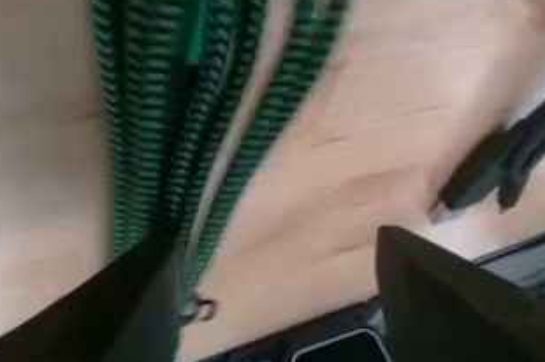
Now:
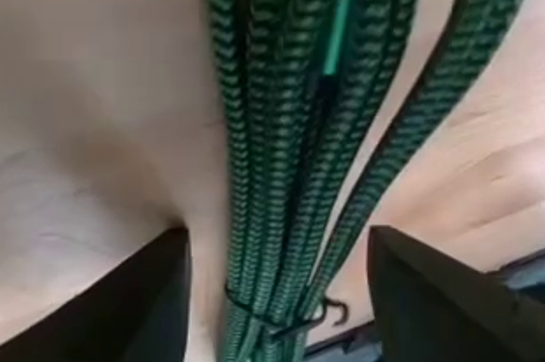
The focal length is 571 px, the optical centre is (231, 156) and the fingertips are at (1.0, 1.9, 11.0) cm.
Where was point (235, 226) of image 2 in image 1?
[115, 207]
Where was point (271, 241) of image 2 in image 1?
[146, 226]
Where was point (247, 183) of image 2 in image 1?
[123, 161]
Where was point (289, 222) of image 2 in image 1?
[161, 205]
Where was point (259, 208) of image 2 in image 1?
[135, 190]
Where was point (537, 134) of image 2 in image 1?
[391, 166]
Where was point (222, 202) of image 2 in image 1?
[98, 197]
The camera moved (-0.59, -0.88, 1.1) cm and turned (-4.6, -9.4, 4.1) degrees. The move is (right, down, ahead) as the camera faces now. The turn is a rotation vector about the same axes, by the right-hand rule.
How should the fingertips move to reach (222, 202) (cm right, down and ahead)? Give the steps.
Match in image 1: (98, 197)
Lens distortion: small
Corrected for the turn = (98, 197) rotated by (4.6, 9.4, -4.1) degrees = (196, 156)
Parallax in y = 156 − 202 = -46 px
Pixels from centre = 156 − 156 = 0 px
Depth = (focal length × move down − pixels from centre × move ahead) ÷ parallax = (571 × (-0.88) − 0 × 1.1) ÷ (-46) = (-502.48 − 0) ÷ (-46) = -502.48 ÷ (-46) = 10.9 cm
Right of the camera = (x − centre x) × depth ÷ focal length = (222 − 231) × 10.9 ÷ 571 = -0.2 cm
Down from the camera = (y − centre y) × depth ÷ focal length = (202 − 156) × 10.9 ÷ 571 = 0.9 cm
From the fingertips = (right, down, depth) − fingertips = (-0.2, 0.9, 10.9) − (1.0, 1.9, 11.0) = (-1.2, -1.0, -0.1) cm
Between the fingers? yes
